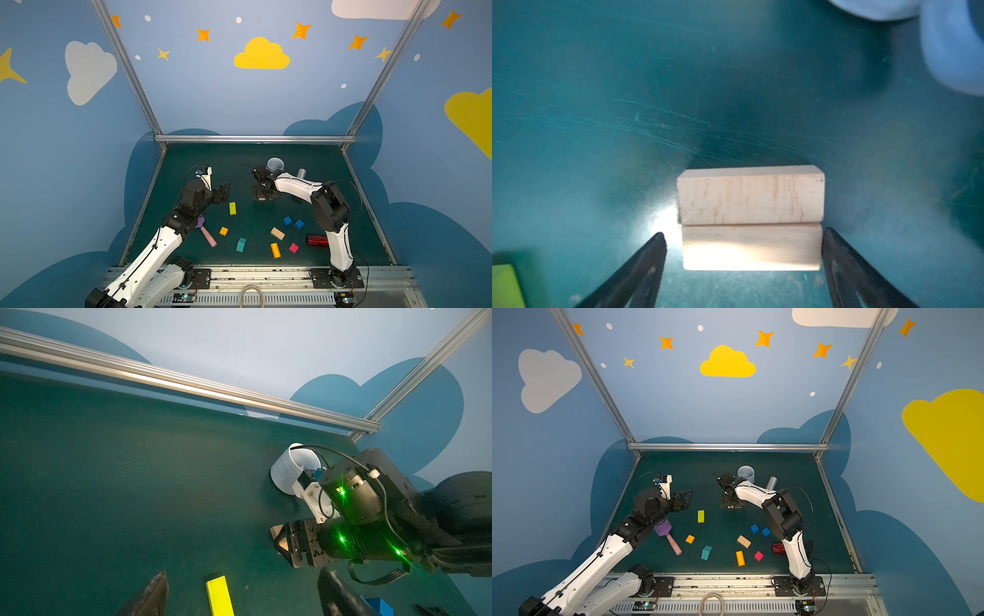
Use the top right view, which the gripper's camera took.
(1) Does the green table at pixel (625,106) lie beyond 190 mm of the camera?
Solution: No.
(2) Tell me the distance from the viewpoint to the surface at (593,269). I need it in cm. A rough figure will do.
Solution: Roughly 11 cm.
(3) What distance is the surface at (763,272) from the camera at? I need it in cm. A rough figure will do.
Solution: It's roughly 11 cm from the lens.
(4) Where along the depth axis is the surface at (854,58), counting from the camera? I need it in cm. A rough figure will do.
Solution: About 9 cm.
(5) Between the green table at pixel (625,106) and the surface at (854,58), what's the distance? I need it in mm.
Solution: About 127 mm, straight-line.
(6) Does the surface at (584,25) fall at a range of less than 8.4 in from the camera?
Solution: Yes.
